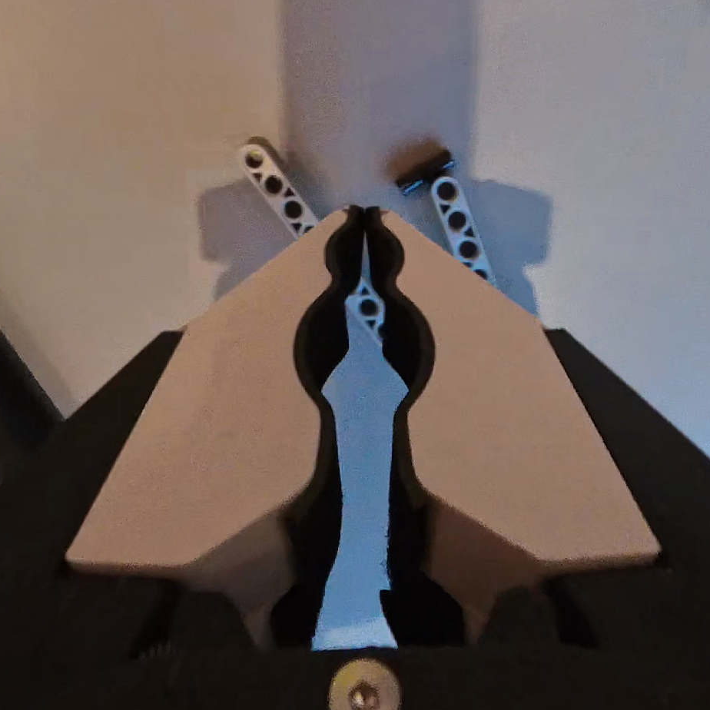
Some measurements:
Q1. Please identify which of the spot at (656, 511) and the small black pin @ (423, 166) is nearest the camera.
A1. spot at (656, 511)

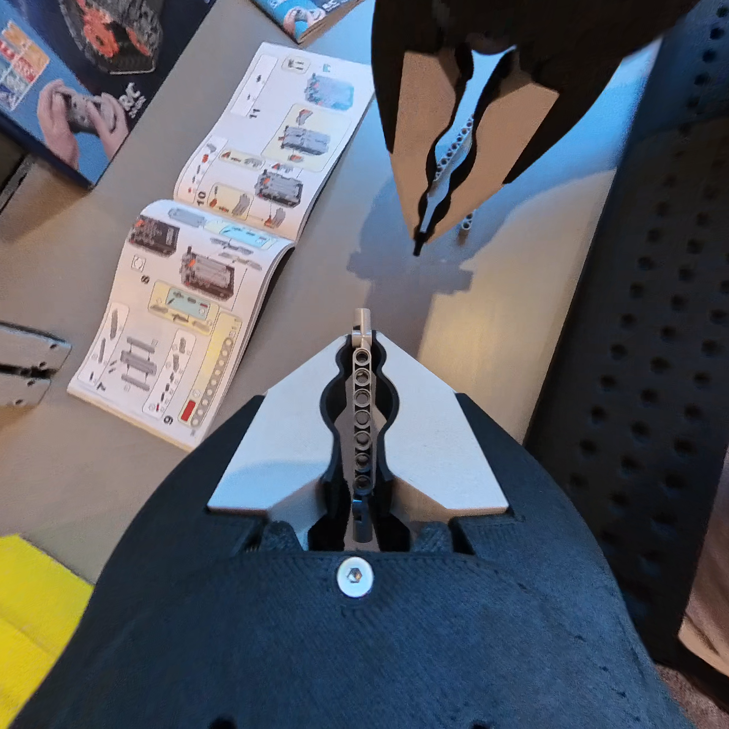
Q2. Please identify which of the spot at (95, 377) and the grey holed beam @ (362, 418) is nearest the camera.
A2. grey holed beam @ (362, 418)

